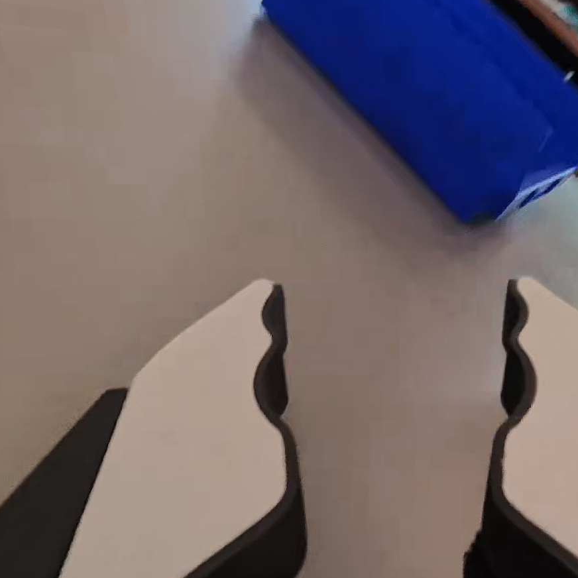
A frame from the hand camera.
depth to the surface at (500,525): 0.065 m
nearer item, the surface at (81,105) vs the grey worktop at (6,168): The grey worktop at (6,168)
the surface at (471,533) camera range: 0.229 m
